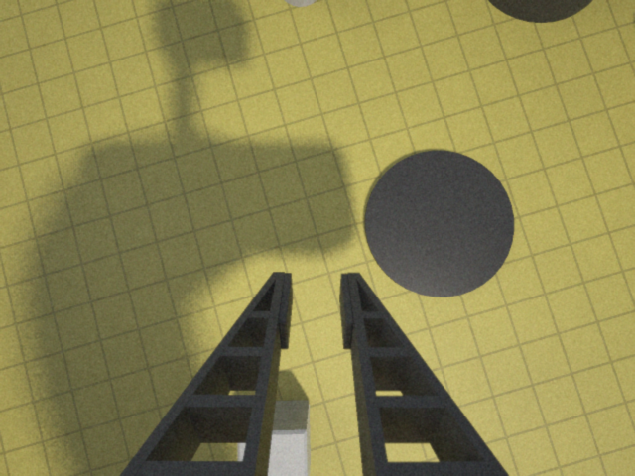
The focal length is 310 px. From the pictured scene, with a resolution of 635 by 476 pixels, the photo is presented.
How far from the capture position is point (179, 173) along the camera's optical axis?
0.201 meters

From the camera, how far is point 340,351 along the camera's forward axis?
0.630ft

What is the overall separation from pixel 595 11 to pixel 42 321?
0.413m

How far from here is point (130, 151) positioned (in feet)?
0.663

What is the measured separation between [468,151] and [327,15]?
13.0cm

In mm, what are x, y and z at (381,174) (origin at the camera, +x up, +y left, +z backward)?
(41, -41, -198)

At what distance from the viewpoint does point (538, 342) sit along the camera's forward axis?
0.190 m

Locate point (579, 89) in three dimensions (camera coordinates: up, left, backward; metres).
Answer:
(0.096, -0.170, -0.199)

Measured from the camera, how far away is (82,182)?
0.202 metres

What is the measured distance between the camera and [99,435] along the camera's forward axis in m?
0.192

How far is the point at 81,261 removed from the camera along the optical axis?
19.9cm

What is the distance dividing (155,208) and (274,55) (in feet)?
0.422

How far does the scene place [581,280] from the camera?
192 mm

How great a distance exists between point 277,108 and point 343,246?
101 mm
